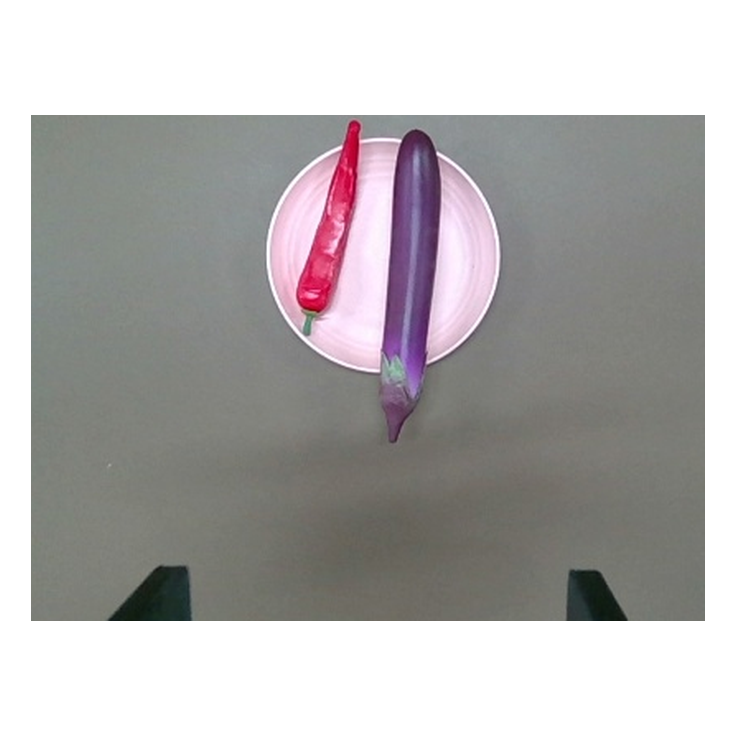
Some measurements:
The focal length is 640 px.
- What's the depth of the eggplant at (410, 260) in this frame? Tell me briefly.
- Looks like 49.8 centimetres.
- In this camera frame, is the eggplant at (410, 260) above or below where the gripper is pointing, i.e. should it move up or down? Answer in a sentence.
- Shift up.
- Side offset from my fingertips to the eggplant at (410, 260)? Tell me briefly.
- Roughly 0.1 centimetres to the right.
